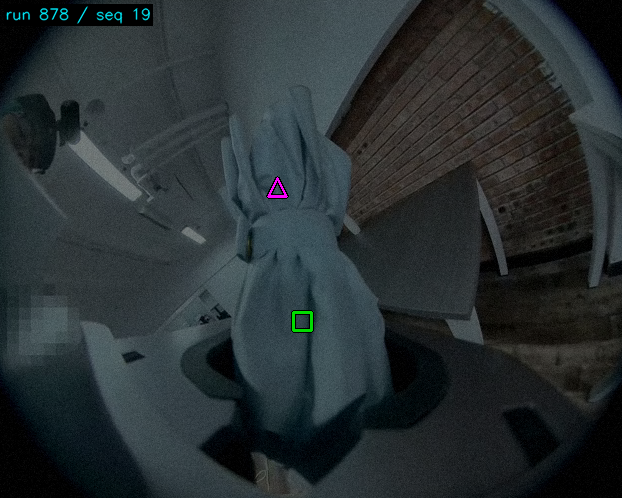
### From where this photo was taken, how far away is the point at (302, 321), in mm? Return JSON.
{"estimate_mm": 79}

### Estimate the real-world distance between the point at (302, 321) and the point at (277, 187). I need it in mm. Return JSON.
{"estimate_mm": 88}

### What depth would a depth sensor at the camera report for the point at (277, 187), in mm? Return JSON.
{"estimate_mm": 99}

